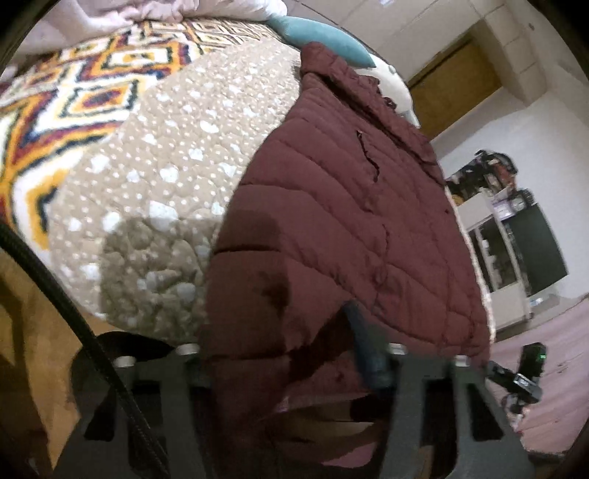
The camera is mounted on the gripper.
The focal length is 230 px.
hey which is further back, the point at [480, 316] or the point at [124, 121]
point at [480, 316]
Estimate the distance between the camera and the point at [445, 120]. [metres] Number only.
2.376
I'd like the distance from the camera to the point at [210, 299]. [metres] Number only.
0.091
